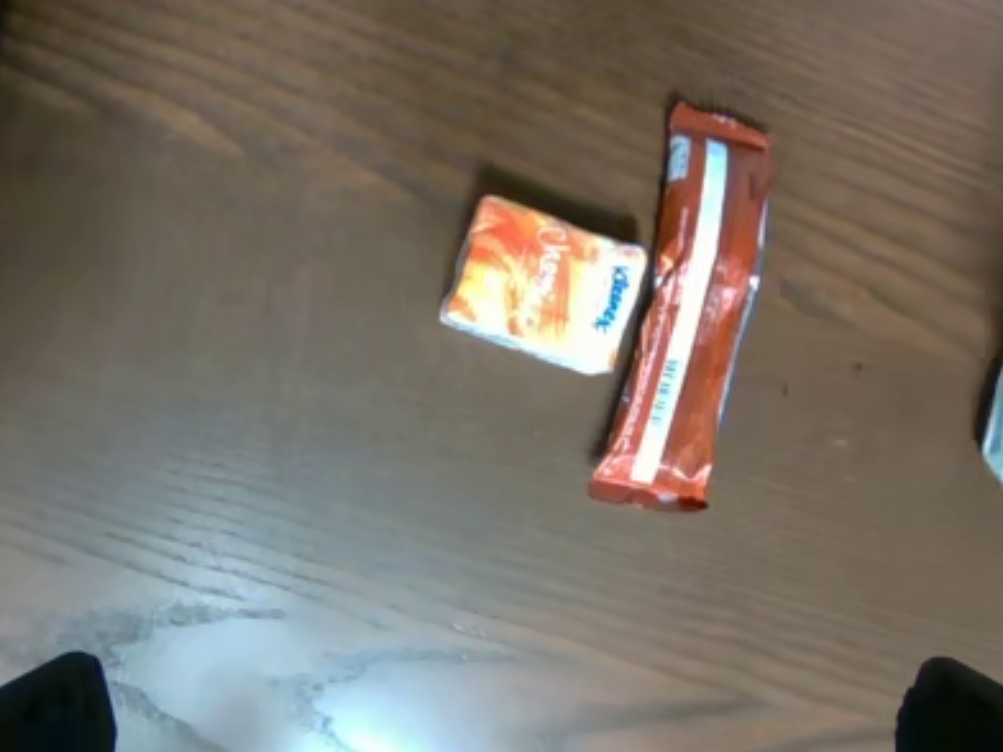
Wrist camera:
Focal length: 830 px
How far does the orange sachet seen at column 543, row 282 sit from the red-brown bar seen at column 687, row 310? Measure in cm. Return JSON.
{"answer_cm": 6.2}
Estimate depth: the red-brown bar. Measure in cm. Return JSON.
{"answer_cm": 34.6}
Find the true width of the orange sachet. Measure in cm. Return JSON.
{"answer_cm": 7.4}
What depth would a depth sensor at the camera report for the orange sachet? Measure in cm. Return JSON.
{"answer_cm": 33.3}
